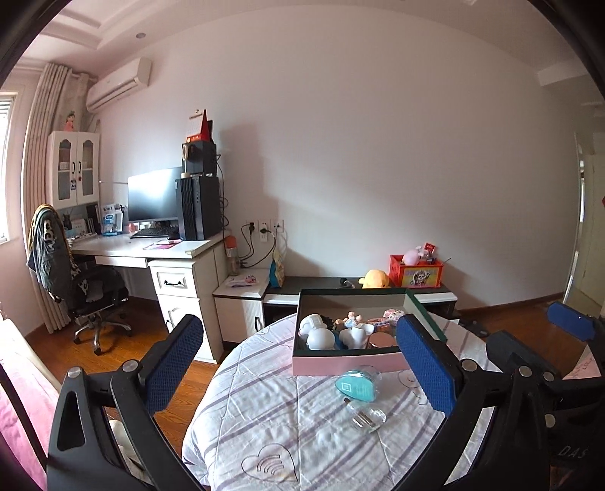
closer one? the spot at (241, 365) / the spot at (364, 135)
spot at (241, 365)
distance from camera to the spot at (360, 68)? Answer in meters. Just the number.
1.19
From this vantage point, how far off is the spot at (164, 180)? Answer in meters. Just the number.
1.34
How far back from the lens is the spot at (426, 126)? Answer in meters. Just the number.
1.25
what is distance of the spot at (419, 121) to the camera
Answer in meters. Just the number.
1.25
Find the depth of the spot at (293, 223). Answer in meters. Just the number.
1.49
Report the point-to-point distance between the spot at (164, 180) and the spot at (360, 68). Answer in meters. Just the number.
1.54
